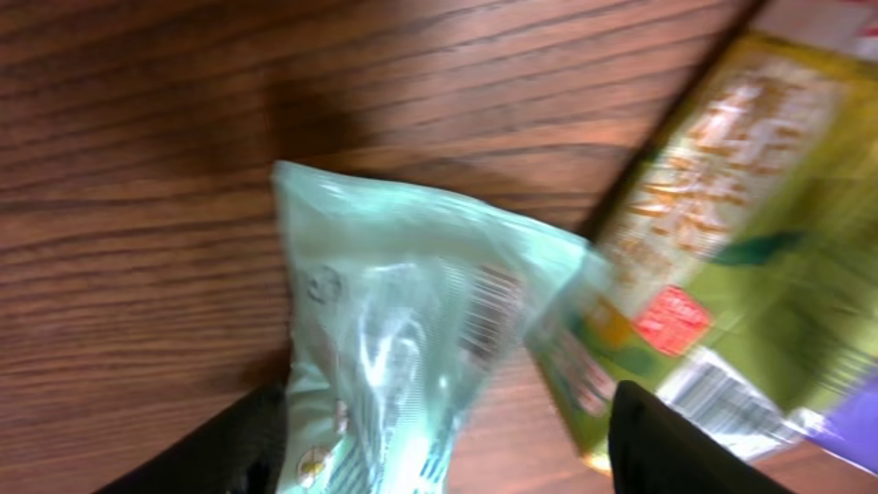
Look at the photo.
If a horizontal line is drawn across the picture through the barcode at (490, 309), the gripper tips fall below it.
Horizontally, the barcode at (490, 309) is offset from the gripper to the right.
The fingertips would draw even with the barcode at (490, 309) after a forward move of 44 millimetres.
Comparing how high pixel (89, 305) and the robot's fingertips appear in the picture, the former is higher.
